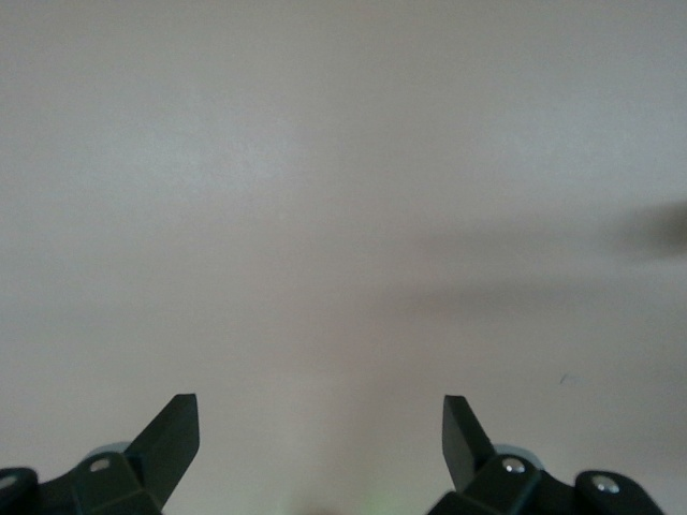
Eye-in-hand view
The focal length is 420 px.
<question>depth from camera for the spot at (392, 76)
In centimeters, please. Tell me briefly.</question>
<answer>The spot at (392, 76) sits 56.3 centimeters from the camera.</answer>
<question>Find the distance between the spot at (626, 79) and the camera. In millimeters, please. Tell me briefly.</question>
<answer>The range from the camera to the spot at (626, 79) is 564 millimeters.</answer>
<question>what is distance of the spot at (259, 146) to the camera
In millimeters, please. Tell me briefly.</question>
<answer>The distance between the lens and the spot at (259, 146) is 579 millimeters.</answer>
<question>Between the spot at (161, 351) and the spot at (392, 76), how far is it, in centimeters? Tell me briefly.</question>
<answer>The distance separating the spot at (392, 76) and the spot at (161, 351) is roughly 52.4 centimeters.</answer>
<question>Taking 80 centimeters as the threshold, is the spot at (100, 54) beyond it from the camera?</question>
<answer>no</answer>
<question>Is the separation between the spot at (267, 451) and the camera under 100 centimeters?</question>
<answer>yes</answer>
